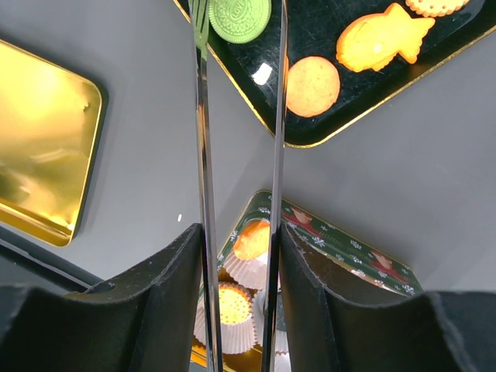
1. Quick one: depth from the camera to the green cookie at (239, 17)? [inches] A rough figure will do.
Approximately 8 inches.
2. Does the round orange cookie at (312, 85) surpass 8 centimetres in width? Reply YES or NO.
NO.
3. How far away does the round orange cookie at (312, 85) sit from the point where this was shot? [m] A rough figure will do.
Approximately 0.22 metres.
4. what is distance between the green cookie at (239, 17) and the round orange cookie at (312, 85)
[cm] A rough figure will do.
Approximately 7 centimetres.
